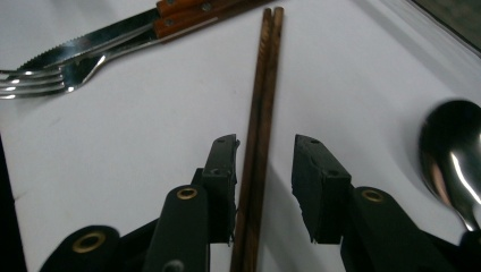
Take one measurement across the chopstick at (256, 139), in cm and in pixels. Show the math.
True size ≈ 1.1 cm
Edges: (248, 138), (269, 141)
Size in pixels = sqrt((269 - 248)^2 + (141 - 138)^2) = 21 px
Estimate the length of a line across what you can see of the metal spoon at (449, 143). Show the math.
True size ≈ 4.8 cm
Edges: (449, 101), (449, 205)
Size in pixels = 205 - 101 = 104 px
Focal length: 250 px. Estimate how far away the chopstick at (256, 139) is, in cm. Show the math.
Distance from the camera = focal length * true size / size in pixels = 250 * 1.1 / 21 = 13.1 cm
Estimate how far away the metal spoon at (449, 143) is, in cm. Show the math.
Distance from the camera = focal length * true size / size in pixels = 250 * 4.8 / 104 = 11.5 cm
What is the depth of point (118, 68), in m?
0.158
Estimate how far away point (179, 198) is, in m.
0.067
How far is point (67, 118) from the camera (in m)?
0.146
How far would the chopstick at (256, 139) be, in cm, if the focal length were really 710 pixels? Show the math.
Distance from the camera = focal length * true size / size in pixels = 710 * 1.1 / 21 = 37.2 cm
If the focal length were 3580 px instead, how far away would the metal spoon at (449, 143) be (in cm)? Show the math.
Distance from the camera = focal length * true size / size in pixels = 3580 * 4.8 / 104 = 165.2 cm
